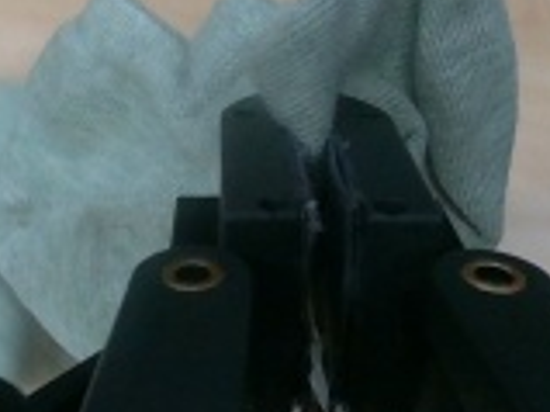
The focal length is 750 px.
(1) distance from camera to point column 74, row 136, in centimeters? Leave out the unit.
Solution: 16.7
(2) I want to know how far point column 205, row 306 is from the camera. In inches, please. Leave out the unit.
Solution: 2.7
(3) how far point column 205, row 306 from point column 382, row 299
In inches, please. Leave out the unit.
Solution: 0.8
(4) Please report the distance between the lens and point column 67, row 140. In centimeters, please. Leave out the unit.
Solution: 16.7
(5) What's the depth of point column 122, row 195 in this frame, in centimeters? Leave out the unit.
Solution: 16.2
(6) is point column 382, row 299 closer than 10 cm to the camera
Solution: Yes
